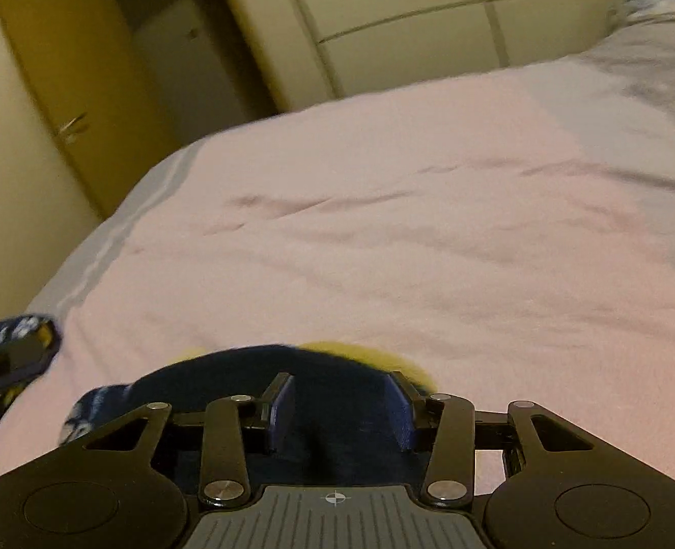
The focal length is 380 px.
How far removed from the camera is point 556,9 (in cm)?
121.6

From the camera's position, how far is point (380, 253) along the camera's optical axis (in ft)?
1.282

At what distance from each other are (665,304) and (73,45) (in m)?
2.311

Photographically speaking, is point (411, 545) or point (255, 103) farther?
point (255, 103)

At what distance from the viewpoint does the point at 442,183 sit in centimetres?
45.4

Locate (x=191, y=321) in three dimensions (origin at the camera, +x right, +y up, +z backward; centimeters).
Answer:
(-17.1, -5.4, -42.6)

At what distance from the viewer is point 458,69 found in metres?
1.541

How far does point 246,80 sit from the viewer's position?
2.638 meters

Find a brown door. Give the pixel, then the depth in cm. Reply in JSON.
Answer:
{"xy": [81, 89], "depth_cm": 145.6}

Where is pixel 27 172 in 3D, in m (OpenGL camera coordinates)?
(-1.417, 0.492, -1.296)

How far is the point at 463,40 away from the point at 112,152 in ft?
5.896

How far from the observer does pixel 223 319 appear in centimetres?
40.2

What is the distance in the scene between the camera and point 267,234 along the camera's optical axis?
0.512m

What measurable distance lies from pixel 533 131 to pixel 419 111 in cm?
26.7

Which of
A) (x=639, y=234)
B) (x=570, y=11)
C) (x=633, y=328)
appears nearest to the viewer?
(x=633, y=328)

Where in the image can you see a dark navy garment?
(330, 395)

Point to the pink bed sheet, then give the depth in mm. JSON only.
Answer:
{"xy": [387, 221], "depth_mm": 430}

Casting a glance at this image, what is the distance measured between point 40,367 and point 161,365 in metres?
0.303

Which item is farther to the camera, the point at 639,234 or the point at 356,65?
the point at 356,65

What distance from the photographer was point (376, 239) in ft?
1.352
